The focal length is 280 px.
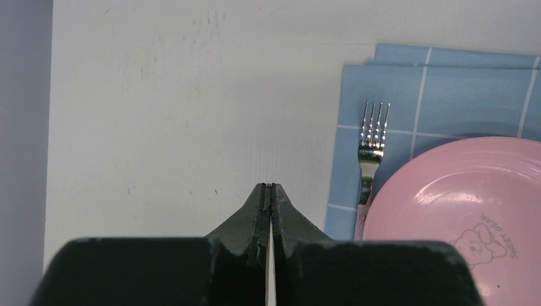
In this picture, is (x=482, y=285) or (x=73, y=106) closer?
(x=482, y=285)

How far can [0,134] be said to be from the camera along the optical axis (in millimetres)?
399

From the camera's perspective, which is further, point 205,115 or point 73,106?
point 73,106

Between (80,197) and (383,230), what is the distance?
1.340 ft

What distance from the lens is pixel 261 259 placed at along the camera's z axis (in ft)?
0.229

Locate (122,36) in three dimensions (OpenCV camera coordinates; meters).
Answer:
(-0.202, -0.159, 0.366)

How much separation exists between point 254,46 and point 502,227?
0.969ft

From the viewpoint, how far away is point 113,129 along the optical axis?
375mm

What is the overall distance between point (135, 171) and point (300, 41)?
26.6 cm

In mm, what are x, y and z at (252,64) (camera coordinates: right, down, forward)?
(-25, -102, 311)

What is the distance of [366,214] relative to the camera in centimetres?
27.3

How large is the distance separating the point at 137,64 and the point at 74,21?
133 millimetres

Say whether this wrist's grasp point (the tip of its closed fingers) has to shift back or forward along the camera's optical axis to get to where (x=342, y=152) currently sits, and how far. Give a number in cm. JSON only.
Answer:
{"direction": "forward", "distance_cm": 13.2}

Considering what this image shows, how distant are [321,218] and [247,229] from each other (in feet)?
0.721

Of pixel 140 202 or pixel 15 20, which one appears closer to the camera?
pixel 140 202

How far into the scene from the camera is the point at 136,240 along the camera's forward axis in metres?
0.034

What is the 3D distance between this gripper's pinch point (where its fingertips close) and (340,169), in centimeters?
15.0

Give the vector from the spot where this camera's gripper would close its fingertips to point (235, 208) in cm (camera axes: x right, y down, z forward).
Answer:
(-4.4, 4.4, 17.4)

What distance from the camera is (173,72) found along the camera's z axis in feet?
1.127

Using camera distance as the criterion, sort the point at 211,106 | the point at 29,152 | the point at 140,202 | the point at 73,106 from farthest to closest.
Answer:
the point at 29,152 > the point at 73,106 > the point at 140,202 > the point at 211,106

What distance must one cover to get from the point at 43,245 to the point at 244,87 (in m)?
0.462

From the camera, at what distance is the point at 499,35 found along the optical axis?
0.236 m

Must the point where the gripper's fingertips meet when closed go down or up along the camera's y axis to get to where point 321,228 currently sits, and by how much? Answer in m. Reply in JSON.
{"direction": "down", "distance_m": 0.059}

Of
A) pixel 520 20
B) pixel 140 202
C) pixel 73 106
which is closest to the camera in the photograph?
pixel 520 20

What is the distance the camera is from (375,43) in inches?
10.59

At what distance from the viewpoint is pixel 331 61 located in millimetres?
283

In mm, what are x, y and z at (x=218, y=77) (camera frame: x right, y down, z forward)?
(-66, -91, 324)
